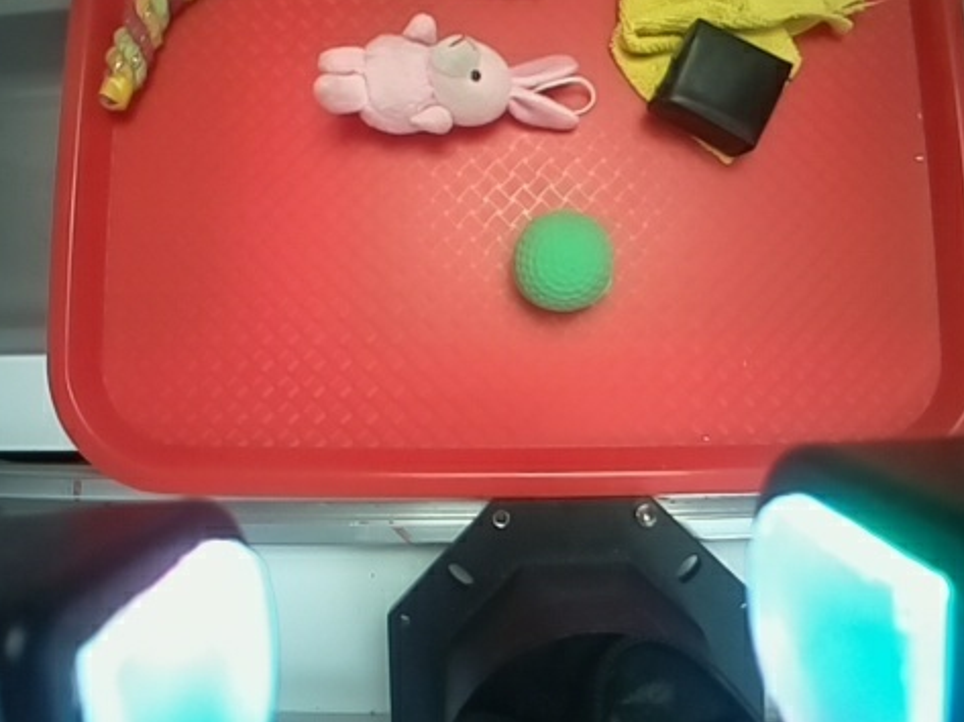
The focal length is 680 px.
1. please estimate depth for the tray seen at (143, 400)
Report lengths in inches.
The camera sees the tray seen at (143, 400) at a depth of 11.2 in.
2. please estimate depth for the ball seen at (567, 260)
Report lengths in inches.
The camera sees the ball seen at (567, 260) at a depth of 10.4 in.
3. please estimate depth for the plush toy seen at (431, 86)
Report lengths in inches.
The camera sees the plush toy seen at (431, 86) at a depth of 10.7 in.
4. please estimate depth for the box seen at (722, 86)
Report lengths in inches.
The camera sees the box seen at (722, 86) at a depth of 10.8 in.
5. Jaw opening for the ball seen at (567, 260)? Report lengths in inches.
Side to side, the width of the ball seen at (567, 260) is about 1.5 in.
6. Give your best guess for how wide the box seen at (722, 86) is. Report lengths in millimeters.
The box seen at (722, 86) has a width of 46 mm.
